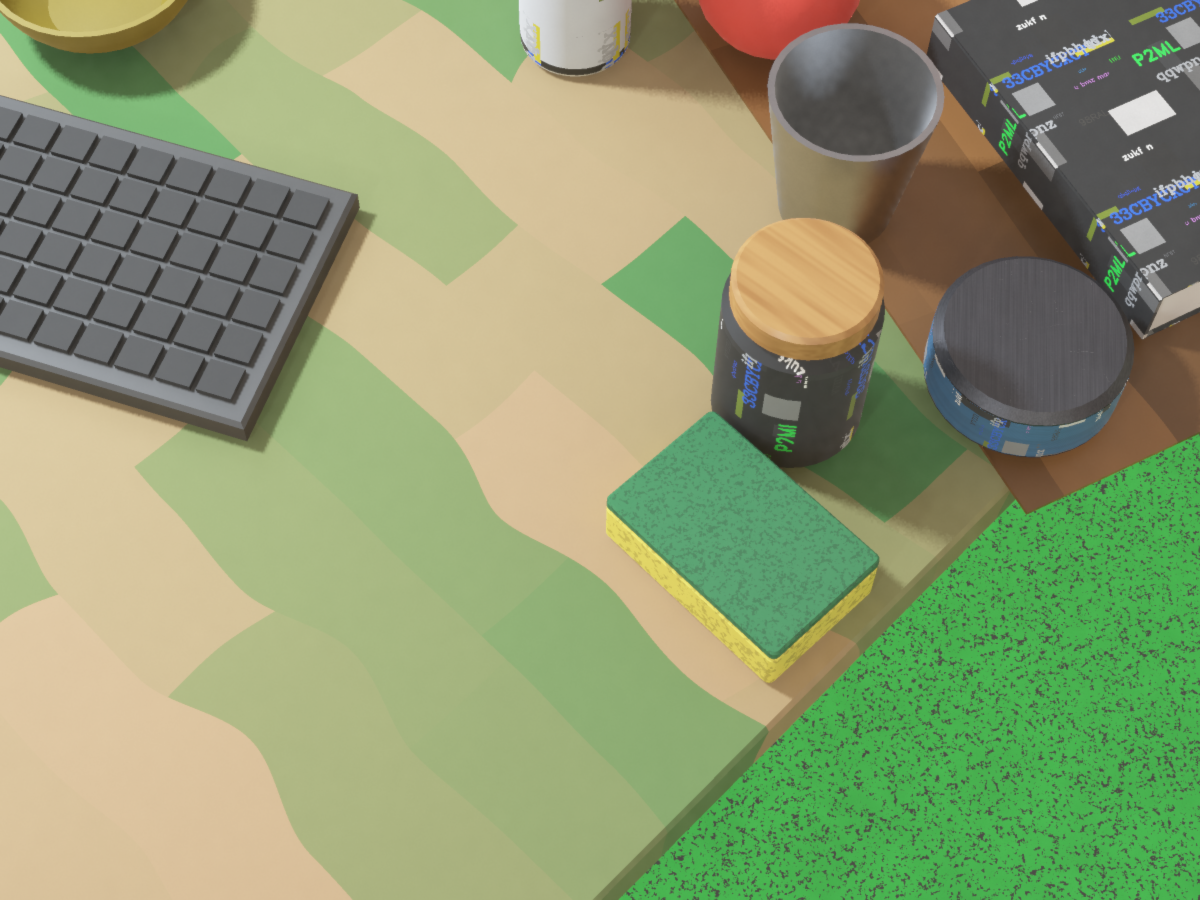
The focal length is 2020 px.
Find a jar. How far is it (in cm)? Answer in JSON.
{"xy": [798, 339], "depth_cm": 77.5}
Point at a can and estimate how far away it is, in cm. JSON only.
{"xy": [1027, 356], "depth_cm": 84.6}
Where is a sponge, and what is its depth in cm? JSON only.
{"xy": [740, 545], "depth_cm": 80.9}
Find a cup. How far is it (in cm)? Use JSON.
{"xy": [854, 115], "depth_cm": 91.4}
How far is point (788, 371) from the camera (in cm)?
79.0
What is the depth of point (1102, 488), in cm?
185.5
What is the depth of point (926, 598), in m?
1.799
